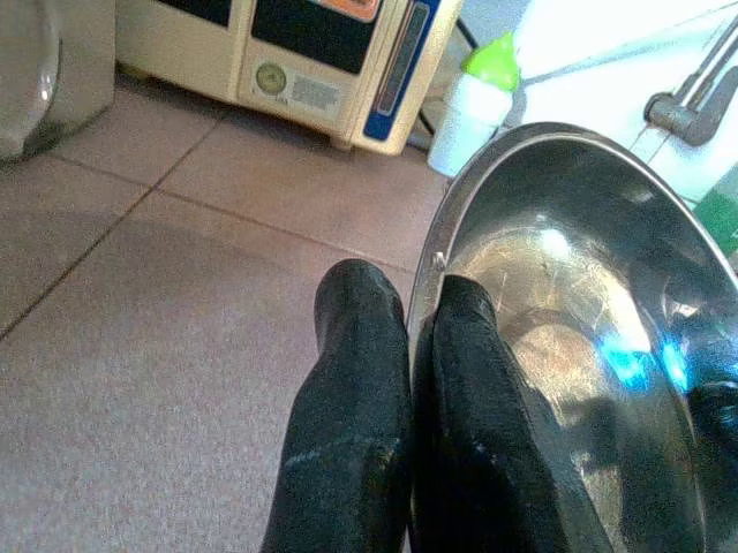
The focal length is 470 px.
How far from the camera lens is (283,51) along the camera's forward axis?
0.953 ft

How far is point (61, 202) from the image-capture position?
21.2 cm

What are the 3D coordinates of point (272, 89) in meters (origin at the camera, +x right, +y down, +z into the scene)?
(-0.065, -0.125, 0.304)

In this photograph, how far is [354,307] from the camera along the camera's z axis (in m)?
0.082

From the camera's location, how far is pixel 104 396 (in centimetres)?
15.1

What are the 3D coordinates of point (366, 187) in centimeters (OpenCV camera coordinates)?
(-0.4, -6.5, 33.3)

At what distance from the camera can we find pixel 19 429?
135 millimetres

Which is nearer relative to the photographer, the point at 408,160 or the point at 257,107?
the point at 257,107

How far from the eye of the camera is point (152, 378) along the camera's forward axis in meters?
0.162

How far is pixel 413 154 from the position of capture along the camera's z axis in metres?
0.412

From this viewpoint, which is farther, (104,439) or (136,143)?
(136,143)

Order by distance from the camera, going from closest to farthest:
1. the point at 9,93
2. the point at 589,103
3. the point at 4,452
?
the point at 4,452, the point at 9,93, the point at 589,103

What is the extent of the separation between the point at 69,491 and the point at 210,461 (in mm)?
38

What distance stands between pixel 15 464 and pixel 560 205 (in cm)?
18.9

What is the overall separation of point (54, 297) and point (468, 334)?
0.168 m

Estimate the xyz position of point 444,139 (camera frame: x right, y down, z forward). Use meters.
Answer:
(0.062, -0.117, 0.391)

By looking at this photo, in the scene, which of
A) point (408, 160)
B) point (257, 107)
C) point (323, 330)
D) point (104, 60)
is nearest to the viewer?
point (323, 330)

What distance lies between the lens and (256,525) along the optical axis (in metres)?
0.138

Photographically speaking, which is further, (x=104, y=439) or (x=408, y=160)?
(x=408, y=160)

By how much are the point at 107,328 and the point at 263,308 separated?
0.062m

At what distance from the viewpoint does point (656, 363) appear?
18.5cm

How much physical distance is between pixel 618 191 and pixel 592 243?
0.024 meters

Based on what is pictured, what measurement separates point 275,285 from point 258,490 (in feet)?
0.327
